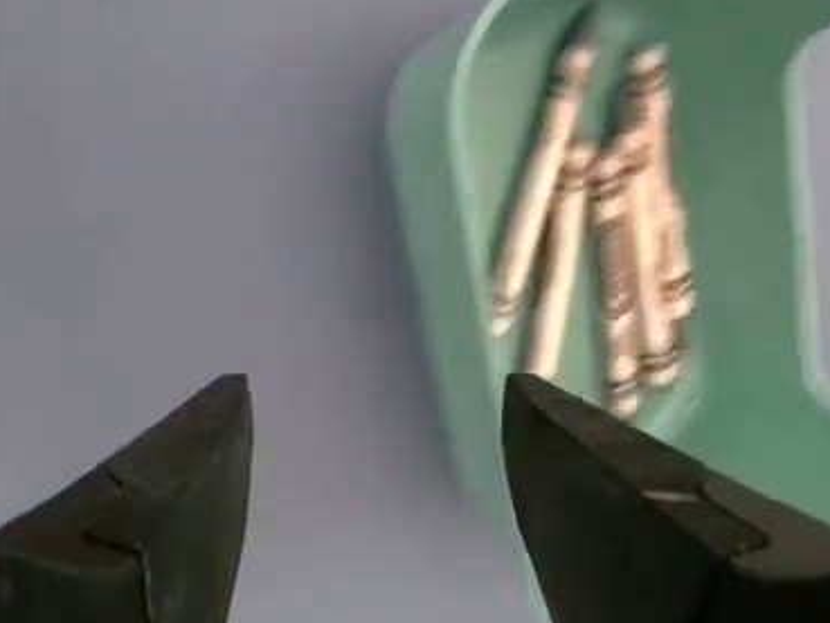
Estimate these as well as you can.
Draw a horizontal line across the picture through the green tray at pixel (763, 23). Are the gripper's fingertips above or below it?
In the picture, the gripper's fingertips are below the green tray at pixel (763, 23).
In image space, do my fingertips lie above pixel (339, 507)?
Yes.
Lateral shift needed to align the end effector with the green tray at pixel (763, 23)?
Approximately 9.7 cm to the right.
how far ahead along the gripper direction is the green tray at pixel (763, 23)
That'd be 8.9 cm.
